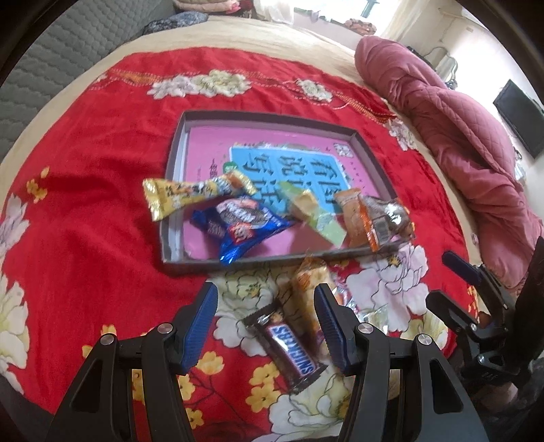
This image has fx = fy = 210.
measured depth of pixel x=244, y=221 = 0.177 meters
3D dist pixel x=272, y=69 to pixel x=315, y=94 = 0.139 meters
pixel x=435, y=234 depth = 0.295 meters
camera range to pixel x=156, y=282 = 0.159 meters
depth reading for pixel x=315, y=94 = 0.403 meters
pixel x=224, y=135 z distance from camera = 0.278 meters
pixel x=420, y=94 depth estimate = 0.471 meters
